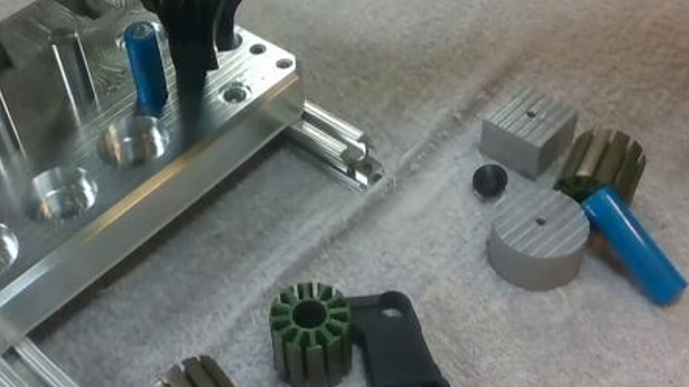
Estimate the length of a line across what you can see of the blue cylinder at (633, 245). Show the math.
Real size: about 6.4 cm
Edge pixels: (593, 194), (675, 299)
Size in pixels = sqrt((675 - 593)^2 + (299 - 194)^2) = 133 px
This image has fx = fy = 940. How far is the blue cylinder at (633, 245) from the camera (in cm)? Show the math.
Distance = focal length * real size / size in pixels = 940 * 6.4 / 133 = 45.2 cm
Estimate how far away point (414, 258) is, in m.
0.510
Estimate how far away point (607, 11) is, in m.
0.641
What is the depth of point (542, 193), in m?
0.498
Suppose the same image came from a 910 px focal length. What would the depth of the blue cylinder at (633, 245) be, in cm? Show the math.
Distance = focal length * real size / size in pixels = 910 * 6.4 / 133 = 43.8 cm
